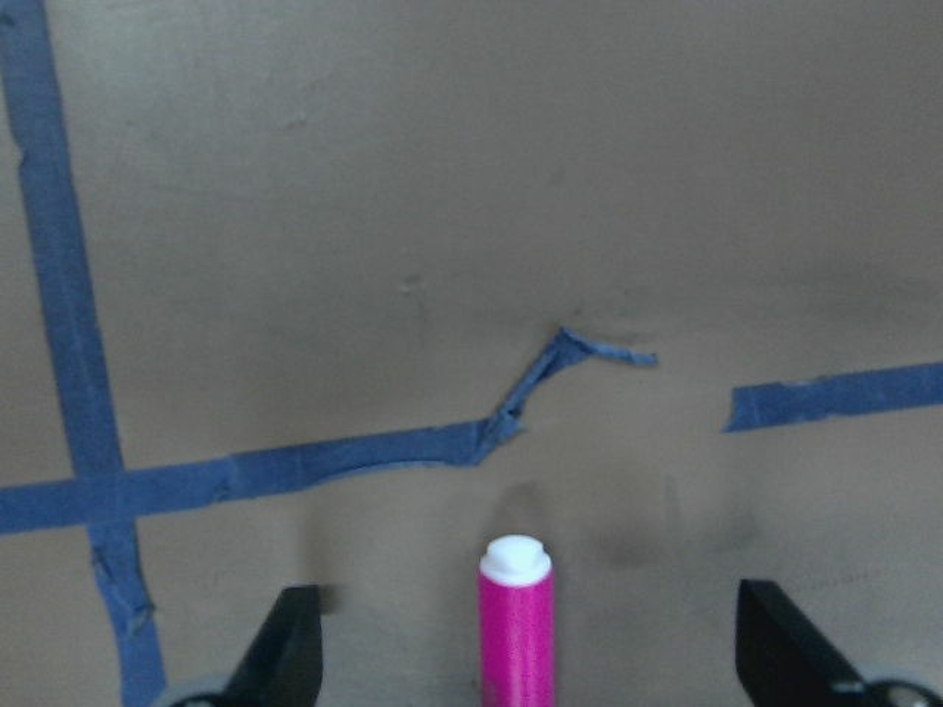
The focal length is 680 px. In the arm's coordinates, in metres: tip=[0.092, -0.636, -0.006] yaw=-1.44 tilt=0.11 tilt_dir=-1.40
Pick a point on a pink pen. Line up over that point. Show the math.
Pink pen: at (516, 625)
Going straight down, the gripper lands at: (526, 604)
Error right in the picture ≈ -0.006 m
Error up in the picture ≈ 0.004 m
Picture right, in the arm's axes = (cos(yaw), sin(yaw)) = (cos(-1.44), sin(-1.44)) = (0.130, -0.991)
Picture up, in the arm's axes = (-sin(yaw), cos(yaw)) = (0.991, 0.130)
Move = error right · picture right + error up · picture up = -0.006 · (0.130, -0.991) + 0.004 · (0.991, 0.130) = (0.003, 0.006) m
Goal = tip + move = (0.092, -0.636) + (0.003, 0.006) = (0.095, -0.630) m
Length of the move = √(0.003² + 0.006²) = 0.007 m
Lined up before moving (within 0.02 m)? 0.007 < 0.02, so yes
